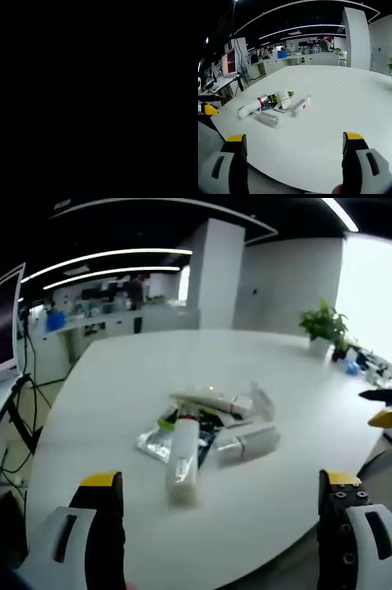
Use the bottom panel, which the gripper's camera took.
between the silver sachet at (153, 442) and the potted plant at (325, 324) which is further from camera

Checking the silver sachet at (153, 442) against the potted plant at (325, 324), the farther from the camera turns out to be the potted plant.

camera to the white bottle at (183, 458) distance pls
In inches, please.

The depth of the white bottle at (183, 458) is 8.4 inches.

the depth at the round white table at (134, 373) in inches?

The distance between the lens and the round white table at (134, 373) is 20.5 inches.

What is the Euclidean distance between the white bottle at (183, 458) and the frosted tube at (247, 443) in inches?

The distance from the white bottle at (183, 458) to the frosted tube at (247, 443) is 4.2 inches.

